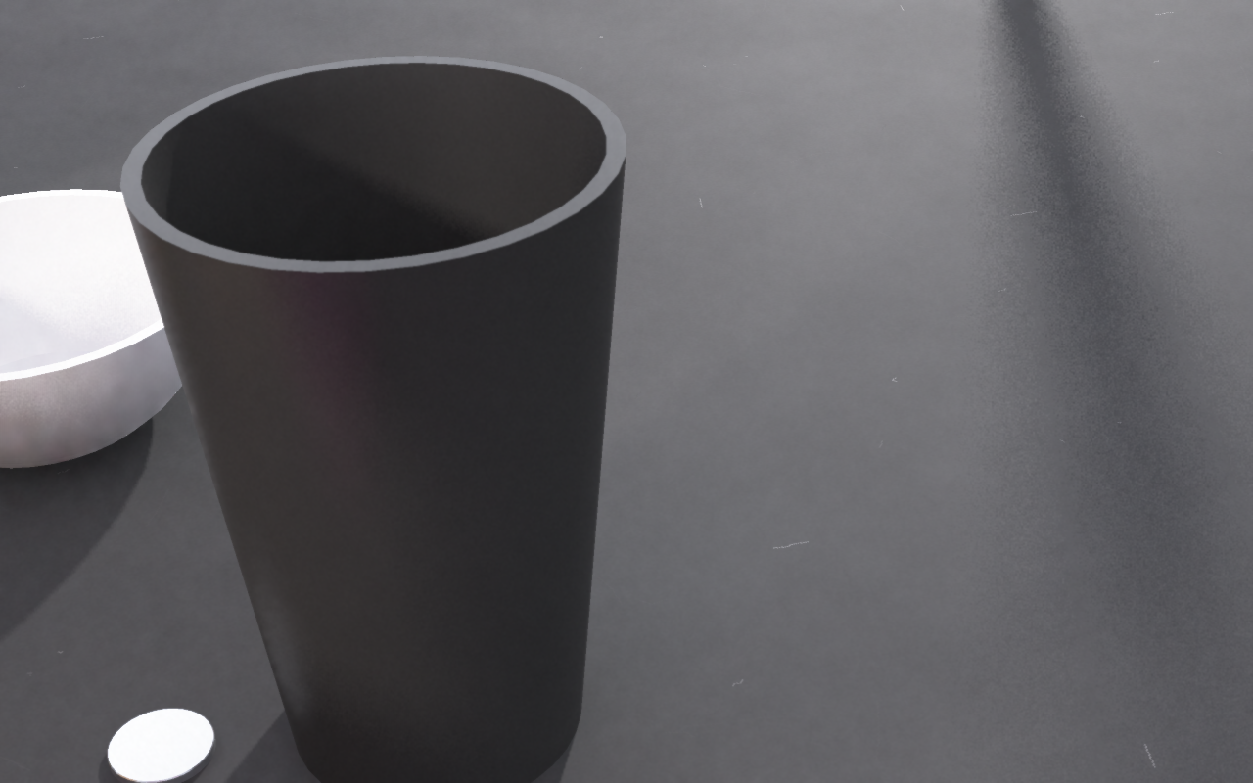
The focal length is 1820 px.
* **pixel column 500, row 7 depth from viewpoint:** 25.4in.
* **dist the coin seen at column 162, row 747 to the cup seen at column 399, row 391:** 4.3in.
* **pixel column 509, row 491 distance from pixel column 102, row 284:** 8.1in.
